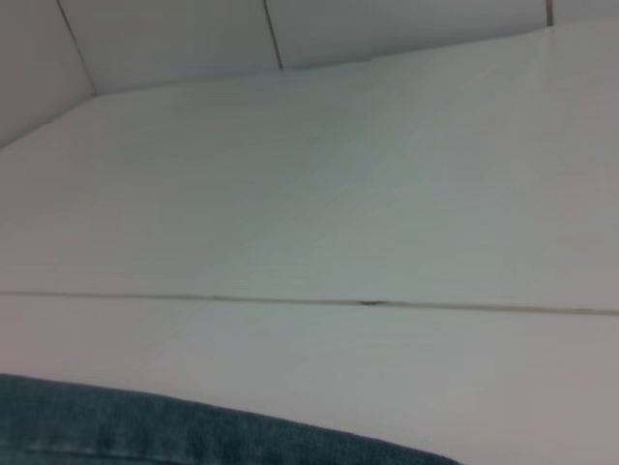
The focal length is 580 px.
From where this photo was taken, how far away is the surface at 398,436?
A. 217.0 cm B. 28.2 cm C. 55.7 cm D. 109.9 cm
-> B. 28.2 cm
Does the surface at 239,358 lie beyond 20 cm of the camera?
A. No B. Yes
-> B. Yes
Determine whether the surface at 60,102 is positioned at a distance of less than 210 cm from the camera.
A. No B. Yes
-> B. Yes
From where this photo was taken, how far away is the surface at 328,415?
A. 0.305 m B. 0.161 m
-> A. 0.305 m
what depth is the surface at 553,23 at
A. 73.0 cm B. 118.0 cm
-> A. 73.0 cm
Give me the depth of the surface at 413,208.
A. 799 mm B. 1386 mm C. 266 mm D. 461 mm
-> D. 461 mm
